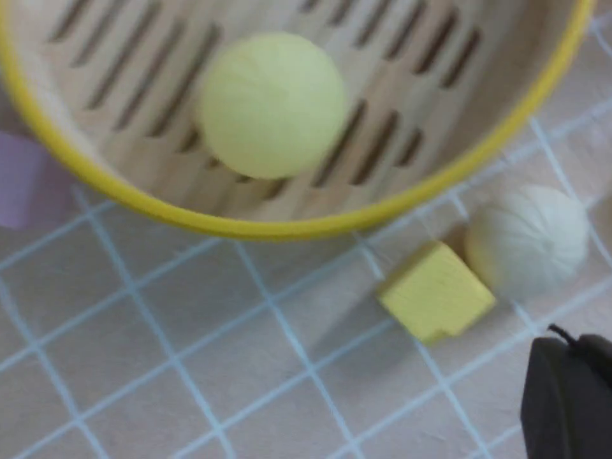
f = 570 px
Give me the depth of point <303, 251>. (Unit: cm) Format: JSON
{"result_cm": 26.6}

Which is the more faraway one, point <407, 206> or point <243, 288>? Format: JSON
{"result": "point <243, 288>"}

Say which is more distant from the camera: point <208, 108> or point <606, 73>. Format: JSON
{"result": "point <606, 73>"}

Point <10, 262> — depth, in cm? Format: JSON
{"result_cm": 26.6}

Give me the range from the camera to point <498, 379>. (Unit: cm) Format: JSON
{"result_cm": 26.4}

